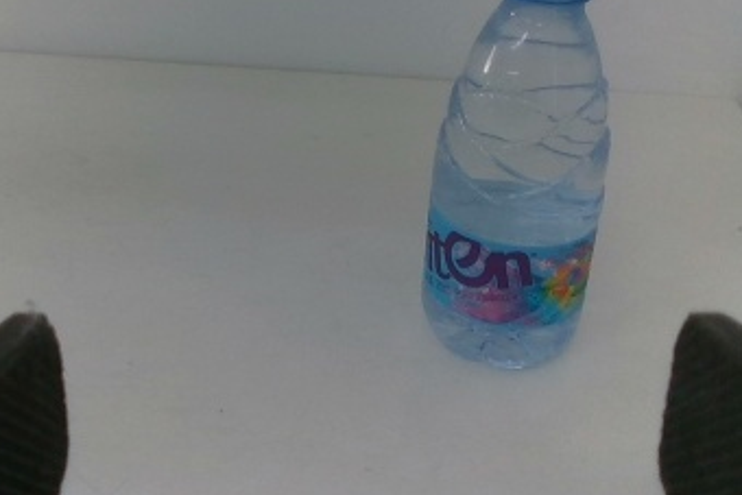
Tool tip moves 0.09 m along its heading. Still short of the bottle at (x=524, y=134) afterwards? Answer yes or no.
Yes
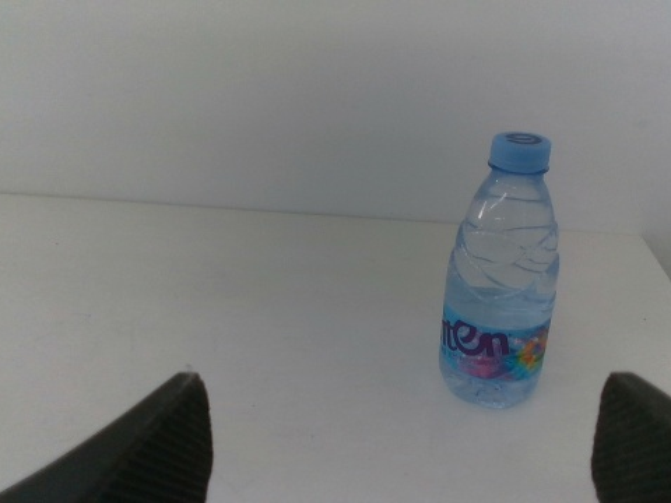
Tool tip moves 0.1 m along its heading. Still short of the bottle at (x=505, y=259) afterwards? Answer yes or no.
Yes
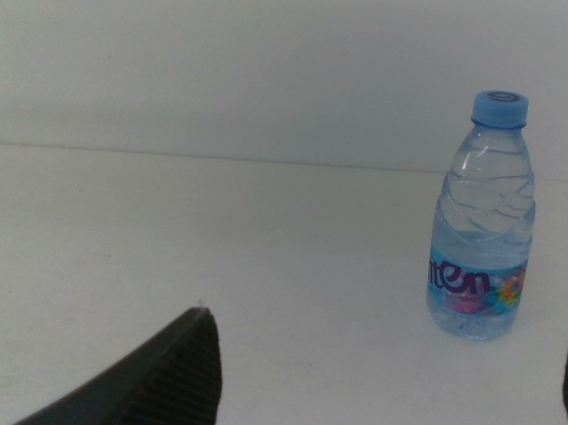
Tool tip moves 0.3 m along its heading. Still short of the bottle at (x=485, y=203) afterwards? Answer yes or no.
No
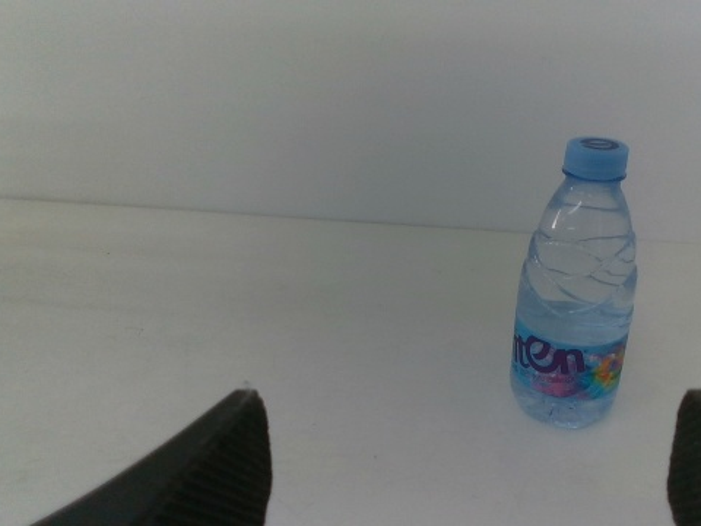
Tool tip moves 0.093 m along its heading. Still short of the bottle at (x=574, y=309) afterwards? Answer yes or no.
Yes
